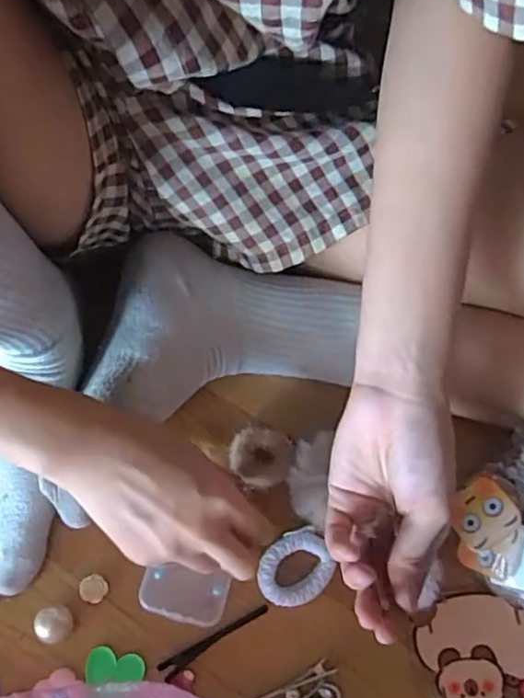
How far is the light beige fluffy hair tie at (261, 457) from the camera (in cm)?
42.0
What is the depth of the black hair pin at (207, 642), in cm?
38.3
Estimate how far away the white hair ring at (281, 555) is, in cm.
39.2
